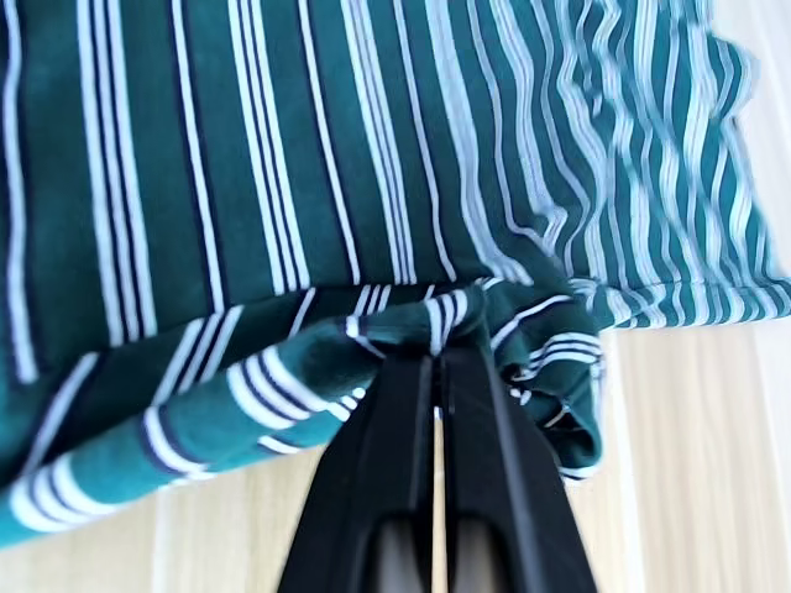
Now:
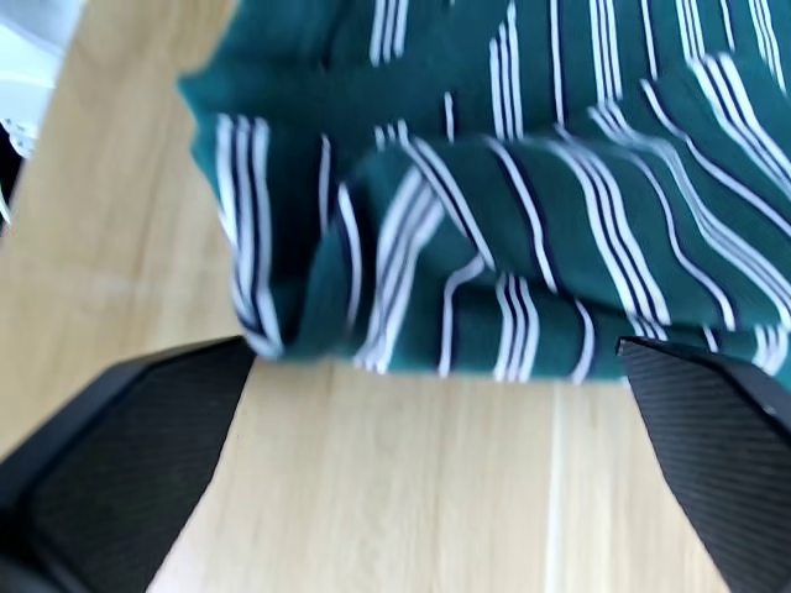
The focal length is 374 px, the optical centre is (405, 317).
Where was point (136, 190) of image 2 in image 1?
out of view
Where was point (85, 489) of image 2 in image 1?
on the gripper
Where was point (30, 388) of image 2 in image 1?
out of view
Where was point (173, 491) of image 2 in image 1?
on the gripper
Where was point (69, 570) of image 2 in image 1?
on the gripper
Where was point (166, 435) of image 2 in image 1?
on the gripper
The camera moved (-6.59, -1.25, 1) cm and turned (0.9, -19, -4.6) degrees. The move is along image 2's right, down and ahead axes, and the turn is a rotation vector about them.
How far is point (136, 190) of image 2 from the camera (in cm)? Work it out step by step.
Match in image 1: out of view, so can't triangulate
Depth by eye: about 10.2 cm
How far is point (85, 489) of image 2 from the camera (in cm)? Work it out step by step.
Match in image 1: it moves with the camera, so can't triangulate
Depth by eye: about 5.1 cm
